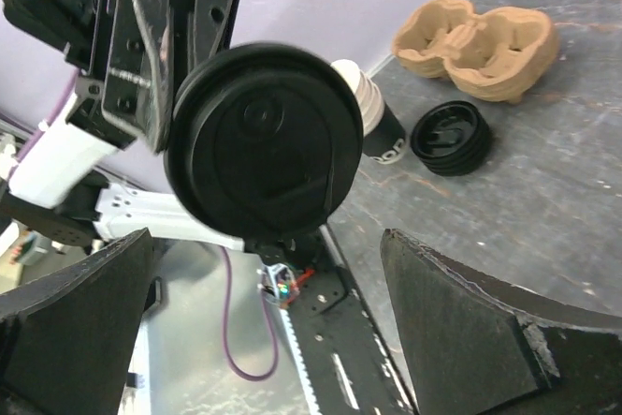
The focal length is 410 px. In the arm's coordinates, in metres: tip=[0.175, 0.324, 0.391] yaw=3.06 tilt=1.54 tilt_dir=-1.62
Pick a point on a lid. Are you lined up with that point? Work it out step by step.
Lid: pixel (262, 155)
Spot straight below the gripper: (531, 389)
Offset right in the picture ≈ 0.005 m, ignoring height (the point only appears left of the landing spot because of the viewpoint)
Offset up in the picture ≈ 0.032 m
Picture right, in the arm's axes = (cos(yaw), sin(yaw)) = (cos(3.06), sin(3.06)) = (-0.997, 0.082)
Picture up, in the arm's axes = (-sin(yaw), cos(yaw)) = (-0.082, -0.997)
Move = offset right × picture right + offset up × picture up = 0.005 × (-0.997, 0.082) + 0.032 × (-0.082, -0.997) = (-0.008, -0.031) m
Goal = tip + move = (0.175, 0.324) + (-0.008, -0.031) = (0.167, 0.293) m
Distance to move = √((-0.008)² + (-0.031)²) = 0.032 m
Lined up (within 0.02 m)? 0.032 ≥ 0.02, so no
